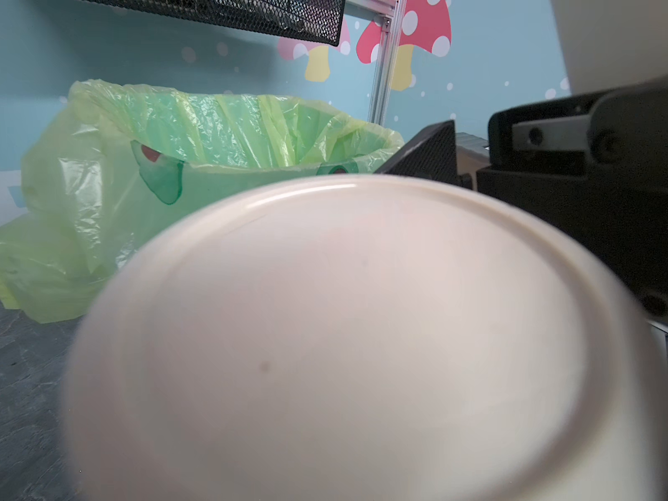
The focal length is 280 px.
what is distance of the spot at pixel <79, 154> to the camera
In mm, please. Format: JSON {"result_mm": 165}
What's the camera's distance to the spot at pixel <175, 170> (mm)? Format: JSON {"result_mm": 143}
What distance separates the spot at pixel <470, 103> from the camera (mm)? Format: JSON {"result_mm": 632}
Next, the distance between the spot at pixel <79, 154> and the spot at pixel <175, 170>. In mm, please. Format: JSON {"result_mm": 66}
